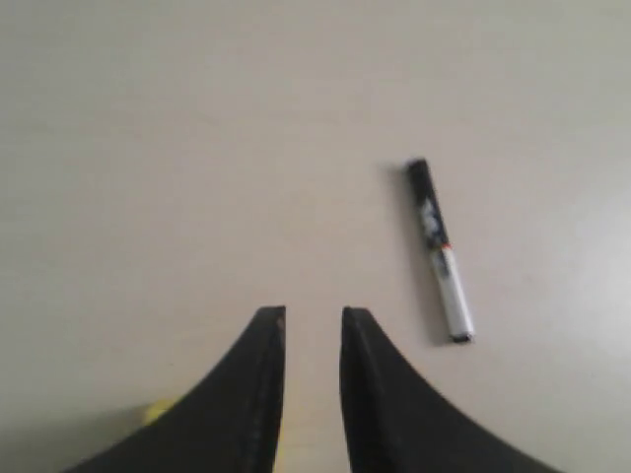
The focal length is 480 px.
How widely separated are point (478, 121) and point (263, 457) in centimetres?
38.4

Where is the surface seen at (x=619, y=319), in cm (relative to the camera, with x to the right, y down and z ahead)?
(23.8, 8.2, 38.2)

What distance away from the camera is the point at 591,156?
0.429 m

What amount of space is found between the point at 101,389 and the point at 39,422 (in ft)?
0.111

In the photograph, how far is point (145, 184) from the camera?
326 millimetres

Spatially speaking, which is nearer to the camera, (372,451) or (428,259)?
(372,451)

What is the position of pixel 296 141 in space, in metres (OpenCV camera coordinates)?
(-0.013, -0.055, 0.365)

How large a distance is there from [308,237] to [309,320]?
2.26 inches

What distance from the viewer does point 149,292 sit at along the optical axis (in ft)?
1.000

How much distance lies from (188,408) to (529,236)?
0.366 m

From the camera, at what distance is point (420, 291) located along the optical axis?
0.349m

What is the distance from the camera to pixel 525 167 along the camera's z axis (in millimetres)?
409

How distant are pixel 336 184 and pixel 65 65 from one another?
0.681ft

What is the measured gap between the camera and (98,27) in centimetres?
35.7

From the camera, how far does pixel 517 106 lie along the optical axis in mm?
429

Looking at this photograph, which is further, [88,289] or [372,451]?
[88,289]

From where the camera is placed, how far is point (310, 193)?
0.354 m

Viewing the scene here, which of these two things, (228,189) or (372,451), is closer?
(372,451)

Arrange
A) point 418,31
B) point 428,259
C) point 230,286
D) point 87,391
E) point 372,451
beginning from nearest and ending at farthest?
1. point 372,451
2. point 87,391
3. point 230,286
4. point 428,259
5. point 418,31

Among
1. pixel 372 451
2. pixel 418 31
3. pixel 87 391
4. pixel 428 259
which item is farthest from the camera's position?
pixel 418 31

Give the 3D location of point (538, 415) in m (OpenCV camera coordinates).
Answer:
(0.156, 0.140, 0.341)

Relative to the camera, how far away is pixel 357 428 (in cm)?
9.4

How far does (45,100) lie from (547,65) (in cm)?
42.1
